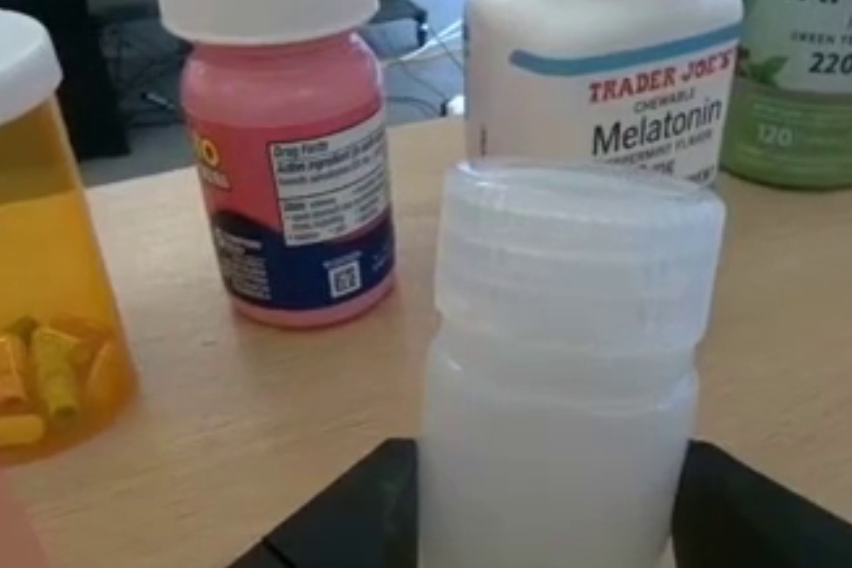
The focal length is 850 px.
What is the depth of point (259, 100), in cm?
15.2
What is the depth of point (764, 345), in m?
0.175
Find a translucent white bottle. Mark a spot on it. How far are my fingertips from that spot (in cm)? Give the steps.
Where the fingertips would meet: pixel (550, 495), depth: about 11.0 cm
Translucent white bottle: pixel (579, 246), depth: about 9.0 cm
Forward = object depth - fingertip depth = 9.0 - 11.0 = -2.0 cm
Right of the fingertips: about 0.1 cm
Down from the fingertips: about -3.0 cm
Straight-line distance = sqrt(forward^2 + right^2 + down^2) = sqrt((-2.0)^2 + 0.1^2 + (-3.0)^2) = 3.6 cm
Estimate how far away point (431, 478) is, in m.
0.105
